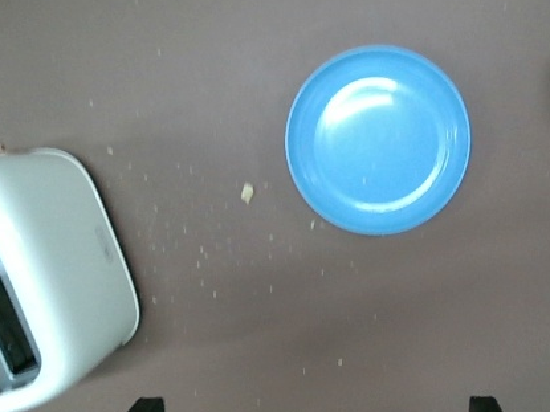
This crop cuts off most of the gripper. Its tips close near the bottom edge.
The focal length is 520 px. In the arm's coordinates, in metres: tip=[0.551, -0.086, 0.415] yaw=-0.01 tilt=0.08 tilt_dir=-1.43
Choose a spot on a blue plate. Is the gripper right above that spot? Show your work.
Blue plate: at (378, 131)
Where the gripper would land: (337, 208)
Offset right in the picture ~ 0.046 m
Offset up in the picture ~ 0.083 m
Picture right, in the arm's axes = (cos(yaw), sin(yaw)) = (cos(-0.01), sin(-0.01)) = (1.000, -0.010)
Picture up, in the arm's axes = (-sin(yaw), cos(yaw)) = (0.010, 1.000)
Move = offset right * picture right + offset up * picture up = 0.046 * (1.000, -0.010) + 0.083 * (0.010, 1.000) = (0.047, 0.083) m
New position = tip + move = (0.551, -0.086) + (0.047, 0.083) = (0.598, -0.003) m
Length of the move = sqrt(0.047**2 + 0.083**2) = 0.095 m
Lined up (within 0.02 m)? 0.095 >= 0.02, so no
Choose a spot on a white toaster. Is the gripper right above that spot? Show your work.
White toaster: at (19, 233)
Where the gripper would land: (337, 208)
Offset right in the picture ~ -0.261 m
Offset up in the picture ~ 0.006 m, ignoring height (the point only appears below the landing spot because of the viewpoint)
Picture right, in the arm's axes = (cos(yaw), sin(yaw)) = (cos(-0.01), sin(-0.01)) = (1.000, -0.010)
Picture up, in the arm's axes = (-sin(yaw), cos(yaw)) = (0.010, 1.000)
Move = offset right * picture right + offset up * picture up = -0.261 * (1.000, -0.010) + 0.006 * (0.010, 1.000) = (-0.261, 0.009) m
New position = tip + move = (0.551, -0.086) + (-0.261, 0.009) = (0.290, -0.077) m
Length of the move = sqrt((-0.261)**2 + 0.009**2) = 0.261 m
Lined up (within 0.02 m)? 0.261 >= 0.02, so no
